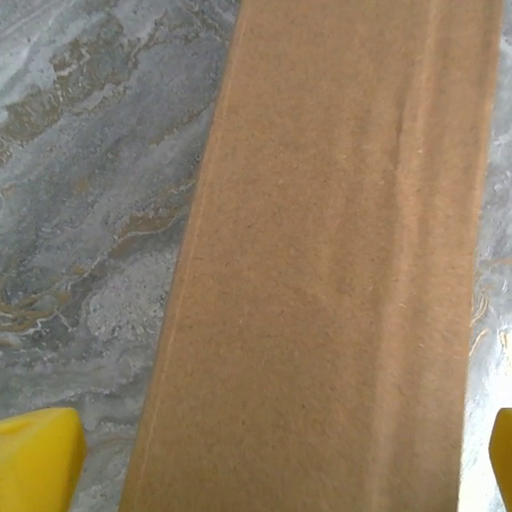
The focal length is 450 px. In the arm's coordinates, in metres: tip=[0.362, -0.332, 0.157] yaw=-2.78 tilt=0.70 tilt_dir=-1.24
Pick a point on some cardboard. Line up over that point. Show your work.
Cardboard: at (303, 416)
Where the gripper would land: (285, 434)
Gap right in the picture ≈ 0.003 m
Gap up in the picture ≈ 0.005 m
Picture right, in the arm's axes = (cos(yaw), sin(yaw)) = (cos(-2.78), sin(-2.78)) = (-0.935, -0.354)
Picture up, in the arm's axes = (-sin(yaw), cos(yaw)) = (0.354, -0.935)
Move = gap right * picture right + gap up * picture up = 0.003 * (-0.935, -0.354) + 0.005 * (0.354, -0.935) = (-0.001, -0.006) m
Target = tip + move = (0.362, -0.332) + (-0.001, -0.006) = (0.361, -0.338) m
Distance to move = sqrt((-0.001)^2 + (-0.006)^2) = 0.006 m
Lined up already (within 0.02 m)? 0.006 < 0.02, so yes
